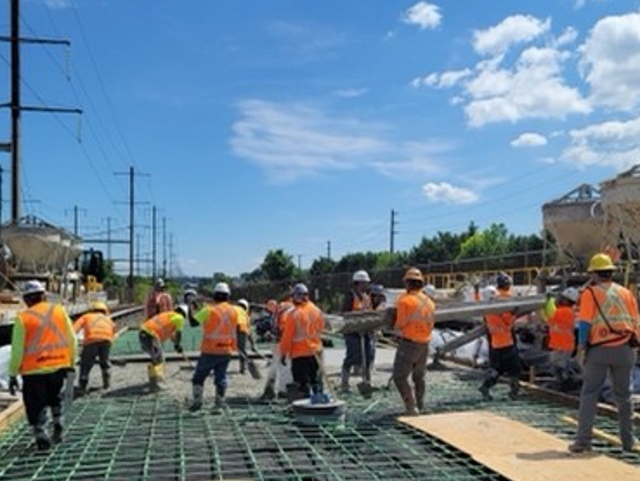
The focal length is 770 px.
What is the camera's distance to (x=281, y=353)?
30.2 feet

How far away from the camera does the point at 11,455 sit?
6.75 m

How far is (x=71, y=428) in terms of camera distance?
26.7 ft

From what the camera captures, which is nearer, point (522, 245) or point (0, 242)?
point (0, 242)

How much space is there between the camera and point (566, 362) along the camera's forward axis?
10.4 meters

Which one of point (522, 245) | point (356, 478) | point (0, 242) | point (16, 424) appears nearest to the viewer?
point (356, 478)

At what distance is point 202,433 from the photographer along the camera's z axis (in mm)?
7736

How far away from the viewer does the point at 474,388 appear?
1072 cm

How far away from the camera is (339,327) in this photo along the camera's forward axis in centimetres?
993

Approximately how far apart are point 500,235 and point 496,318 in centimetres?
4051

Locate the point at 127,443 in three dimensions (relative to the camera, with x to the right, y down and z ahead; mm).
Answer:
(-1823, 1929, 7248)

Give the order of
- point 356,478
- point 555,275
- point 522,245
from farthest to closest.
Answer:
point 522,245, point 555,275, point 356,478

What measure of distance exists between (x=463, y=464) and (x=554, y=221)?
10286 millimetres

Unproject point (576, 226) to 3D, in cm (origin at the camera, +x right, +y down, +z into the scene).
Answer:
(503, -26, 1493)

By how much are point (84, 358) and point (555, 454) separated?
7.03m

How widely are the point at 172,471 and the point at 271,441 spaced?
3.94 feet

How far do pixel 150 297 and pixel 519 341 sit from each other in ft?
25.6

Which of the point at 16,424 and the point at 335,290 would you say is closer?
the point at 16,424

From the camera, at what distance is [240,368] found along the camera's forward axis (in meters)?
13.6

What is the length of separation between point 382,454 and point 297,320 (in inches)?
109

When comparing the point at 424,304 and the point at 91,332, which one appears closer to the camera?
the point at 424,304

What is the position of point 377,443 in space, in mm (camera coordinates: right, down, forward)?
(518, 1833, 6836)

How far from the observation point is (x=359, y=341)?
10.5 metres
